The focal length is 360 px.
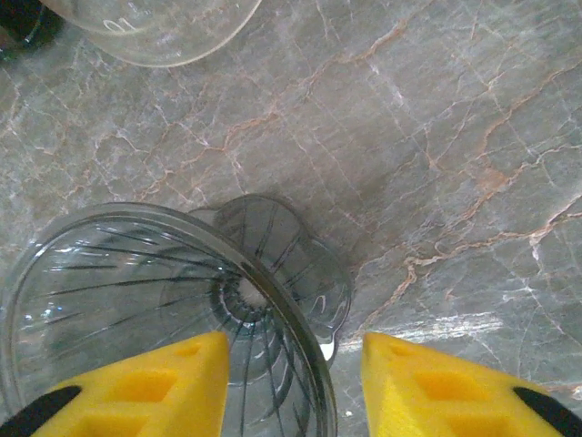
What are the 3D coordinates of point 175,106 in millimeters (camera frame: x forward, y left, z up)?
(171, 58, 53)

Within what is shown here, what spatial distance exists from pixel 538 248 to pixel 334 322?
0.295 feet

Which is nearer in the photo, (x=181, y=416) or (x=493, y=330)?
(x=181, y=416)

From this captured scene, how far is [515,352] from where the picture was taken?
0.480 feet

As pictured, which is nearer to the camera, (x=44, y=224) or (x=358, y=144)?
(x=358, y=144)

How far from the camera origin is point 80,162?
0.19 m

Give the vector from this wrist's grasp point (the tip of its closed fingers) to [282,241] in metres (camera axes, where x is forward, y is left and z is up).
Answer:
(0.073, 0.006, 0.023)

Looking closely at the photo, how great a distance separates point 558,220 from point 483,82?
0.06 metres

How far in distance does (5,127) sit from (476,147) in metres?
0.24

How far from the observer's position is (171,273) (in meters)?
0.15

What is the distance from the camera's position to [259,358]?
15.8 cm

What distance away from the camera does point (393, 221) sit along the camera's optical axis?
15.2 centimetres

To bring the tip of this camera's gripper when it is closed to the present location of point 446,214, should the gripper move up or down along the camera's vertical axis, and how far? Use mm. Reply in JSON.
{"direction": "up", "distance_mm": 36}

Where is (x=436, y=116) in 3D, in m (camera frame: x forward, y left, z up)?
(0.141, -0.056, 0.040)

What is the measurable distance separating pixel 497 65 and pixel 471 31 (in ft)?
0.05

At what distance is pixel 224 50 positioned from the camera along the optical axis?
0.16 meters

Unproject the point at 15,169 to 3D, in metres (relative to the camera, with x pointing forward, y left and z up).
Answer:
(0.203, 0.162, 0.026)

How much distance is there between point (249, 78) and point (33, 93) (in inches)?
4.99

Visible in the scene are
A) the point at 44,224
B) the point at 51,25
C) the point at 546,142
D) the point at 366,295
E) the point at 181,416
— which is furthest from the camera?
the point at 44,224

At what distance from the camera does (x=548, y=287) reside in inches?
5.49

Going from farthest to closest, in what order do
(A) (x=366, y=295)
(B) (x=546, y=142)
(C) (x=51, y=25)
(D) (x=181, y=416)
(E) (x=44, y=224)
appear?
(E) (x=44, y=224)
(C) (x=51, y=25)
(A) (x=366, y=295)
(B) (x=546, y=142)
(D) (x=181, y=416)

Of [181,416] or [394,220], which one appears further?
[394,220]

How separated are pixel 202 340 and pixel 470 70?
0.13 meters

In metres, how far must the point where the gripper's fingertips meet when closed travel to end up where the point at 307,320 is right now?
0.08

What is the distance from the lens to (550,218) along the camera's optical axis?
0.445 ft

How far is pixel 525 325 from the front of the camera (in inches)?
5.66

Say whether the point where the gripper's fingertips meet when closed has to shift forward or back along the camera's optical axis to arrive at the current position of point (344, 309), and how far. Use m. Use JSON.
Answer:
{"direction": "forward", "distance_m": 0.070}
